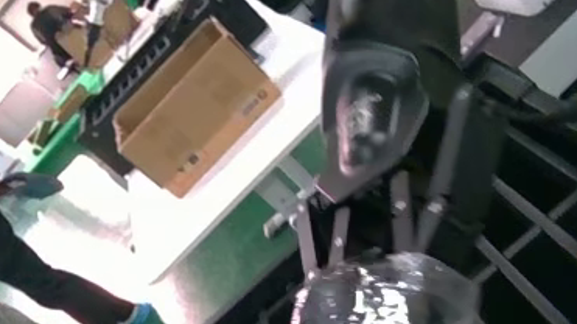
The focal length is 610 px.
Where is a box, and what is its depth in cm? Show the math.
Pixel: (207, 94)
Edges: (136, 167), (246, 54)
Apparent size = sqrt((246 - 136)^2 + (167 - 54)^2) = 158 px
Real size ≈ 29.6 cm
Depth = focal length * real size / apparent size = 610 * 29.6 / 158 = 114.3 cm
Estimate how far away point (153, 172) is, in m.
1.183
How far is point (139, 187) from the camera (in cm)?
143.9
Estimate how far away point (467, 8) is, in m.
1.720
